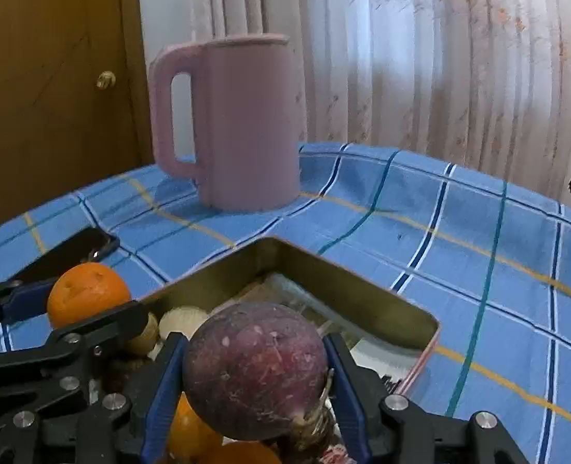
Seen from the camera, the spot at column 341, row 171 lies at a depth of 17.0 in.
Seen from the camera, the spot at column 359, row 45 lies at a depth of 37.9 in.
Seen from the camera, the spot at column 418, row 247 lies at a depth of 12.3 in.
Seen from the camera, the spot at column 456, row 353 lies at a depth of 7.5 in.
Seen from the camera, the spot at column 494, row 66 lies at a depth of 43.5 in.
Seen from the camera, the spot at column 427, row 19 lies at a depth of 37.7 in.
